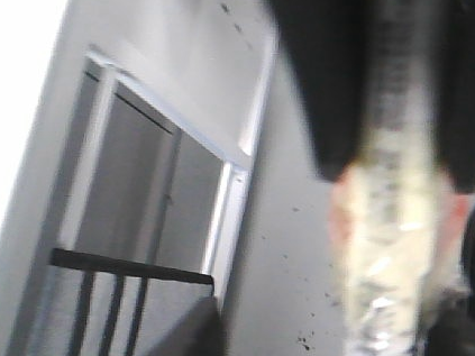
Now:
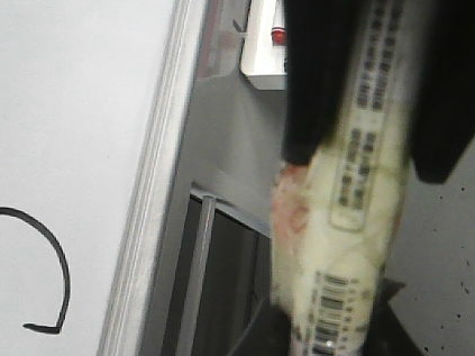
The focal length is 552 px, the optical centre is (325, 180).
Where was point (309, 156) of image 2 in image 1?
moved
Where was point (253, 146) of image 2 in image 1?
[165, 27]
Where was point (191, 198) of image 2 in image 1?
[89, 62]
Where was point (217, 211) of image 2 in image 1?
[118, 84]
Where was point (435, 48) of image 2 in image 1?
moved
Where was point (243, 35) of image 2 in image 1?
out of view
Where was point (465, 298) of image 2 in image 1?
hidden
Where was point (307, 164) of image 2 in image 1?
moved
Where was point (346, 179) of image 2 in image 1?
moved
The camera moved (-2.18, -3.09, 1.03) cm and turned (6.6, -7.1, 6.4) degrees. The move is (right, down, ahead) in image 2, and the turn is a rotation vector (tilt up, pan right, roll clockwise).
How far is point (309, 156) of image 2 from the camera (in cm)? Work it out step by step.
Same point in image 1: it moved, so can't triangulate
Depth by eye: about 8.4 cm
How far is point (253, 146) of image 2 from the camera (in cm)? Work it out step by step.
Same point in image 1: (165, 27)
Lens distortion: small
With the camera's turn undone = (165, 27) rotated by (-6.6, 7.1, -6.4) degrees = (228, 111)
Disparity in y = 111 - 146 = -35 px
Pixels from centre = 111 - 180 = -69 px
Depth = (focal length * move down - pixels from centre * move ahead) / disparity = (552 * (-3.09) - (-69) * 1.03) / (-35) = (-1705.68 - (-71.07)) / (-35) = -1634.61 / (-35) = 46.7 cm
